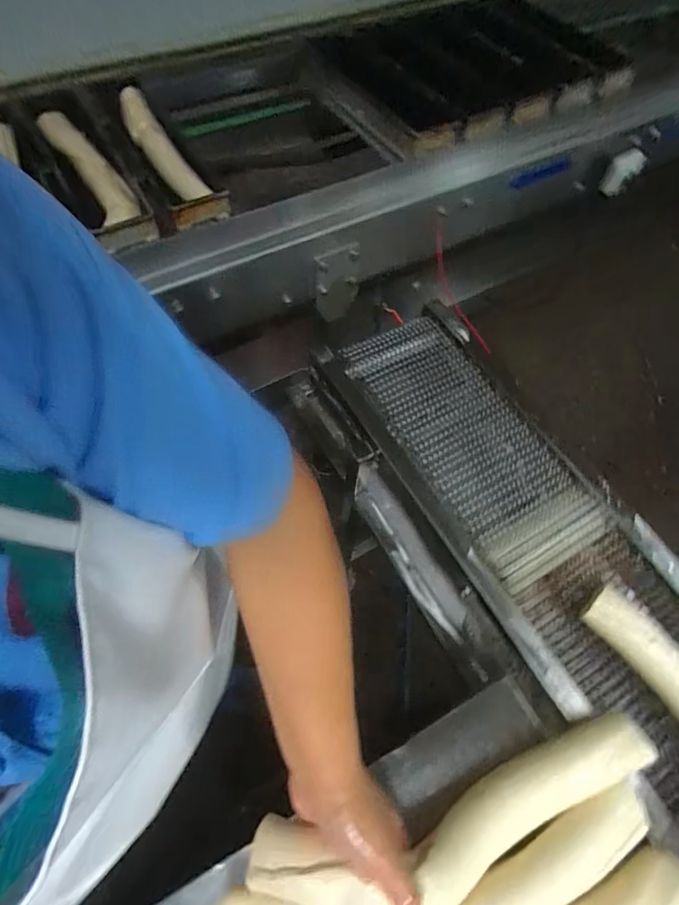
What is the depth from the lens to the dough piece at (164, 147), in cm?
74.9
